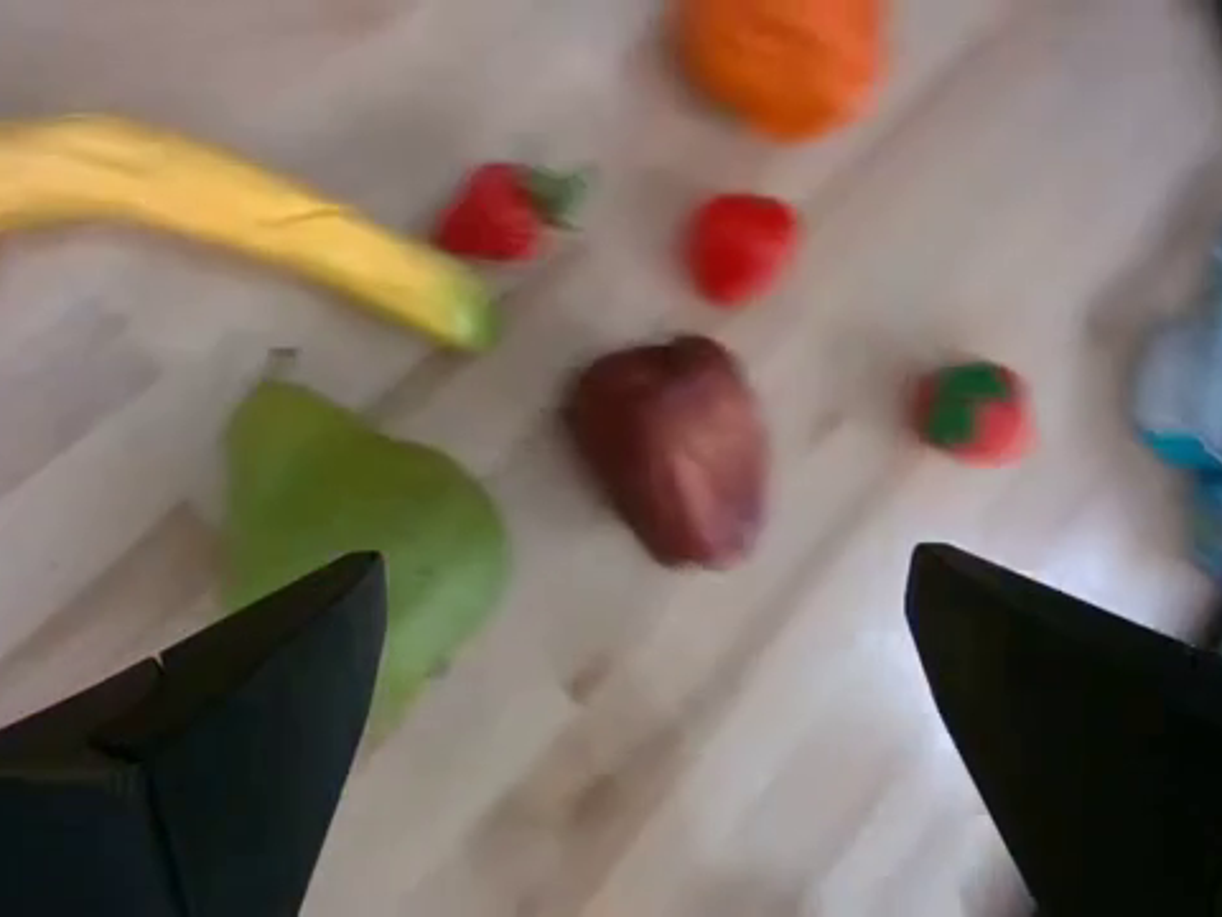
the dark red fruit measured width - 57 mm
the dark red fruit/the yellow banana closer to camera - the yellow banana
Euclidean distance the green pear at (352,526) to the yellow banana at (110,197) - 101 mm
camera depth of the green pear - 207 mm
